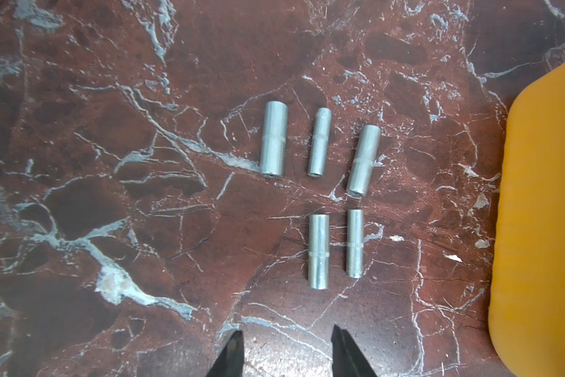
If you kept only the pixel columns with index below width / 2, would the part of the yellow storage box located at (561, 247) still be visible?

No

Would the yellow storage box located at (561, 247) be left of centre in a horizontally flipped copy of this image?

Yes

